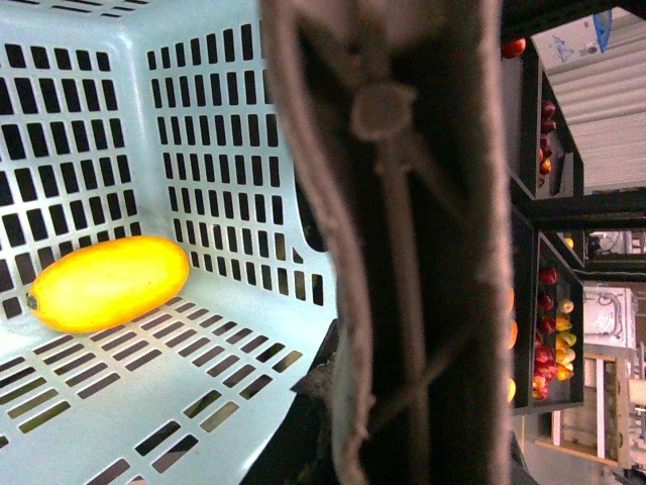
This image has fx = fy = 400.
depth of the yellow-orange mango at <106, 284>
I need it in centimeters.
about 26.7 cm
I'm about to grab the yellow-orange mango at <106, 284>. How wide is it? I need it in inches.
about 2.3 in
